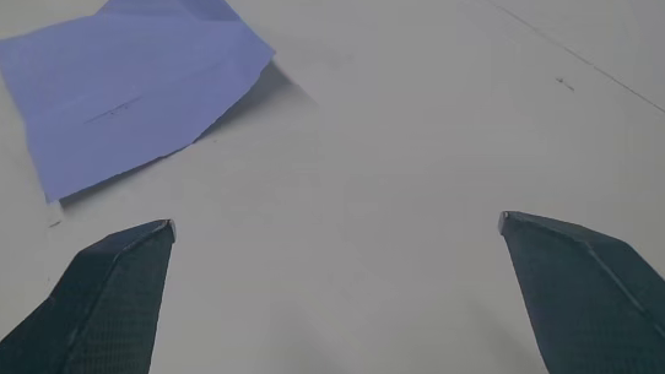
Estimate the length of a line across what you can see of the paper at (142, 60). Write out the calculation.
Real size ≈ 12.4 cm
Endpoints: (27, 134), (228, 6)
Size in pixels = √((228 - 27)² + (134 - 6)²) = 238 px
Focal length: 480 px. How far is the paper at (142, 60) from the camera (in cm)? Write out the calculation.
Depth = focal length × real size / size in pixels = 480 × 12.4 / 238 = 25.0 cm
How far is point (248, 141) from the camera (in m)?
0.24
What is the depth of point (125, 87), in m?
0.24
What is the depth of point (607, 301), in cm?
6.9
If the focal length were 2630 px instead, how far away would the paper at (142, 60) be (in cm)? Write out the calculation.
Depth = focal length × real size / size in pixels = 2630 × 12.4 / 238 = 137.0 cm
